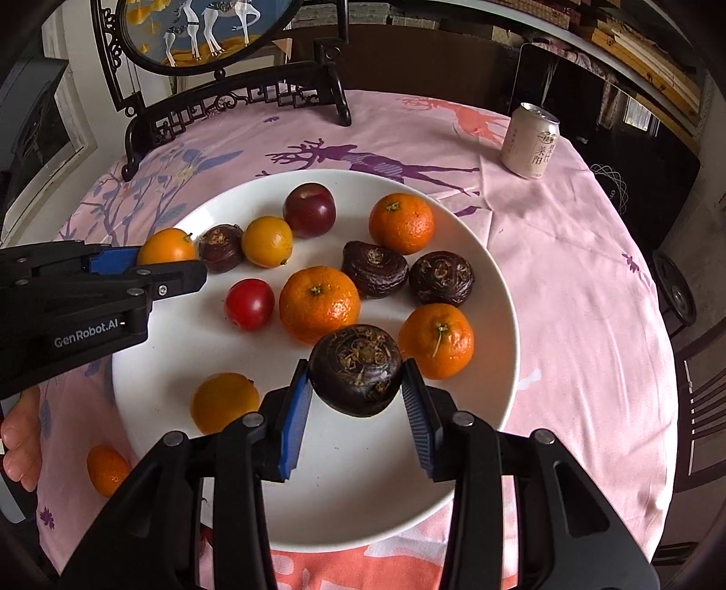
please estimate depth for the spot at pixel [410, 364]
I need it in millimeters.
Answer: Approximately 112 mm.
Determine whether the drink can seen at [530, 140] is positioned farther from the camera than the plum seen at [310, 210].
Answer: yes
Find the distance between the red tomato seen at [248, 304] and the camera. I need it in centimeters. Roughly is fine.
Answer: Close to 15 cm.
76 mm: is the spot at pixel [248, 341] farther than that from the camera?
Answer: yes
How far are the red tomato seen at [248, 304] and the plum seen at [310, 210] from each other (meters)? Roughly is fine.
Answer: About 0.08 m apart.
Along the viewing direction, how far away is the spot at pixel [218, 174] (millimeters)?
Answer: Around 274 mm.
